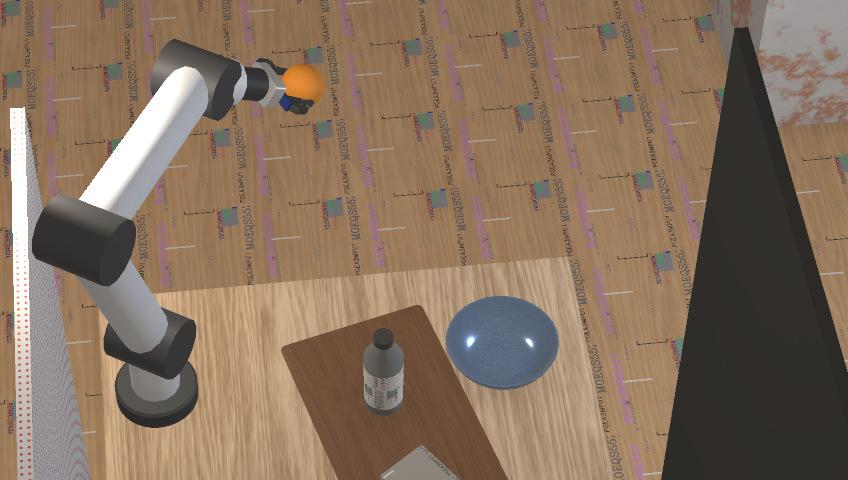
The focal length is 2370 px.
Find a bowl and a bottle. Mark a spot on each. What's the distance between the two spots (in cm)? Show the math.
Bowl: pixel (502, 342), depth ~ 365.4 cm
Bottle: pixel (383, 374), depth ~ 348.6 cm
Offset in the image plane ~ 18.5 cm
Depth offset = 365.4 - 348.6 = 16.8 cm
Distance = sqrt(offset in the image plane**2 + depth offset**2) = sqrt(18.5**2 + 16.8**2) = 25.0 cm
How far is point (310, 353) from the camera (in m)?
3.64
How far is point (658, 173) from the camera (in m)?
4.81
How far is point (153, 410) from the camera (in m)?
3.53
